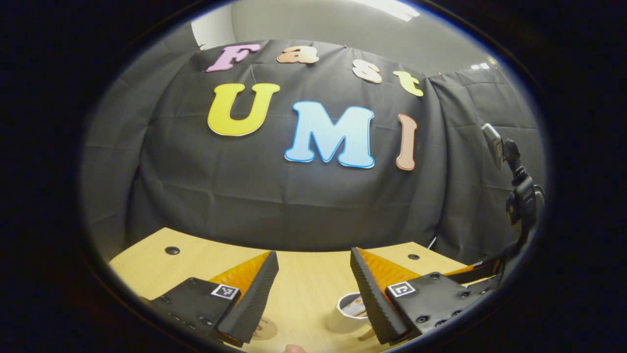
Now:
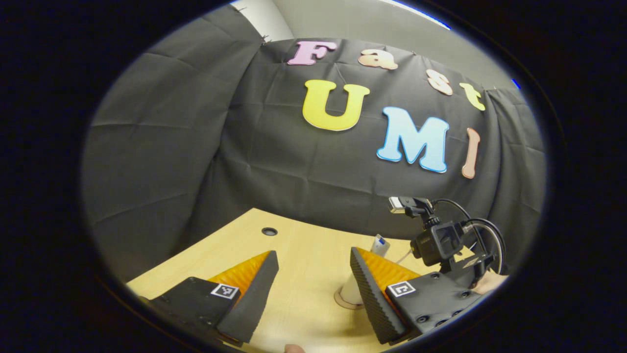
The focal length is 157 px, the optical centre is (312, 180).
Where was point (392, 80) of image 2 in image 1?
[310, 74]
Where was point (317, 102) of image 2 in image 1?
[223, 107]
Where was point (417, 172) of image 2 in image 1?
[336, 171]
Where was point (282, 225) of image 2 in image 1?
[187, 244]
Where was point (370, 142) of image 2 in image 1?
[278, 144]
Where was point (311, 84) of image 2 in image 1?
[220, 89]
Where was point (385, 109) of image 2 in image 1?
[295, 104]
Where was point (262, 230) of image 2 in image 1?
[166, 249]
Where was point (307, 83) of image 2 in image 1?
[217, 88]
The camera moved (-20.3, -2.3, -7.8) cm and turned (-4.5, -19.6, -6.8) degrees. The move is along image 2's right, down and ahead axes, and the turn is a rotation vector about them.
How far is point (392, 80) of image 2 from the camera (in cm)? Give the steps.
Match in image 1: (310, 74)
Lens distortion: too large to triangulate
Depth by eye ≈ 69.7 cm
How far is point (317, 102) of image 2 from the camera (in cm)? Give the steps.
Match in image 1: (223, 107)
Lens distortion: too large to triangulate
Depth by eye ≈ 79.1 cm
